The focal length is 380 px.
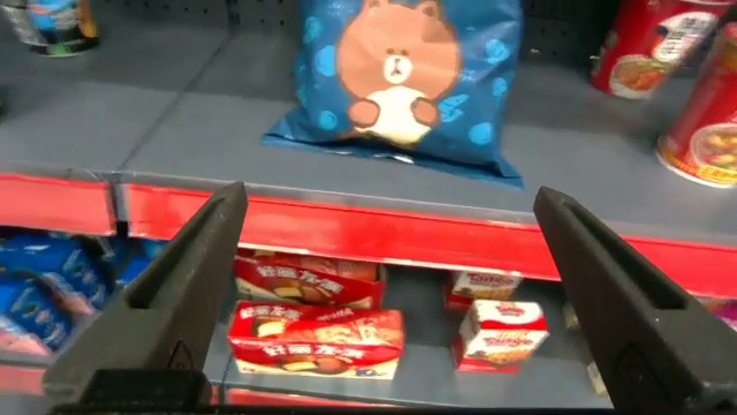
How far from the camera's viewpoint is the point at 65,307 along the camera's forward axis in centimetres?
61.8

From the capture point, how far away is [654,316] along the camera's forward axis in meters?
0.074

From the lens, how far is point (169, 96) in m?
0.357

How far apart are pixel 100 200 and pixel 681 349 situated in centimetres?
32.1

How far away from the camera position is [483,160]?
31.3 centimetres

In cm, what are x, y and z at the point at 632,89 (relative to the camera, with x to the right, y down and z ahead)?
(29.9, -12.9, 42.5)

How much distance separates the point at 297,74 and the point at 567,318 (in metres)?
0.637

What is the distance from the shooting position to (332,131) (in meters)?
0.291

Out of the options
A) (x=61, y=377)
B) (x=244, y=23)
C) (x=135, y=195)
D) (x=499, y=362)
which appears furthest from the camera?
(x=499, y=362)

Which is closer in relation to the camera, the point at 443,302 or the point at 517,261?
the point at 517,261

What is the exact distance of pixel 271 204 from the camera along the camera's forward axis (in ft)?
0.894

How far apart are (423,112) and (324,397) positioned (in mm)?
471

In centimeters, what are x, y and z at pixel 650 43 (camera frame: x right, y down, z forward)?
(29.5, -16.7, 39.4)

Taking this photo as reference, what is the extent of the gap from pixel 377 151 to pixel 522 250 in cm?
13.7

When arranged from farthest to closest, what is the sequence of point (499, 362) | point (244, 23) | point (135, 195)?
point (499, 362)
point (244, 23)
point (135, 195)

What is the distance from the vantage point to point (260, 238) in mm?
282

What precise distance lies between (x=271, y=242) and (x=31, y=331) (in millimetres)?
508

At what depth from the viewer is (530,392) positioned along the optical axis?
23.33 inches

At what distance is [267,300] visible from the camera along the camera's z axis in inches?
26.38

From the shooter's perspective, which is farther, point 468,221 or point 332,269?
point 332,269

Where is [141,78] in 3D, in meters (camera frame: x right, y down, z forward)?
(-0.222, -0.124, 0.376)

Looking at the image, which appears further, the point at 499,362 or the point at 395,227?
the point at 499,362

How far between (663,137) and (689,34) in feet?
0.417
